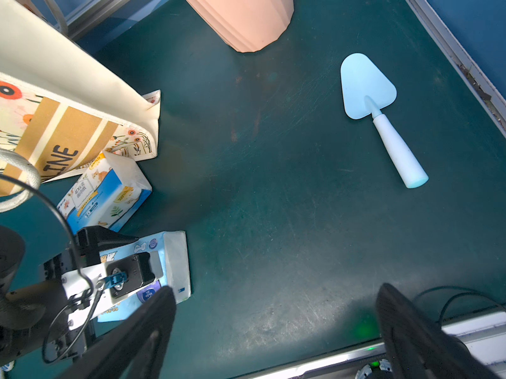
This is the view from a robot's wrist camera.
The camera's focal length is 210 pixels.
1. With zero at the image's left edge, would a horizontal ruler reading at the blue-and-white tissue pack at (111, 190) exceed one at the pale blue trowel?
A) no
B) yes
A
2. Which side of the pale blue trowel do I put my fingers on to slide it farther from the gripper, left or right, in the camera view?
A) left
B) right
A
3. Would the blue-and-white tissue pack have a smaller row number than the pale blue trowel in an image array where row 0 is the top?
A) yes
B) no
B
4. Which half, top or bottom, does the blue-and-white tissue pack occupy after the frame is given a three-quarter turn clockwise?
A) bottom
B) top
A
